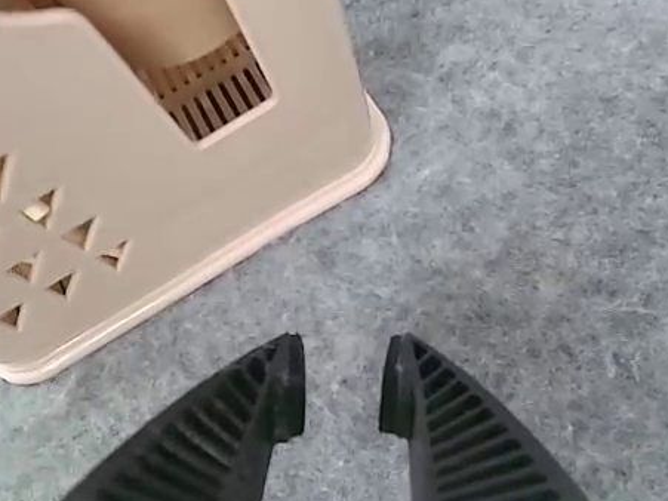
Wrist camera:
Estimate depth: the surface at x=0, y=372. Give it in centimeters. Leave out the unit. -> 20.6
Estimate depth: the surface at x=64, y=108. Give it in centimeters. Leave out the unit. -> 12.9
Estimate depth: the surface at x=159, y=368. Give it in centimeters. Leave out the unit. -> 19.8
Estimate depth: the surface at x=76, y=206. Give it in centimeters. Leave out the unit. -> 15.4
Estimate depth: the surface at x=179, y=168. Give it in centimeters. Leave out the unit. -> 16.1
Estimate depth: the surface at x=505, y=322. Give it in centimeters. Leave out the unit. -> 17.9
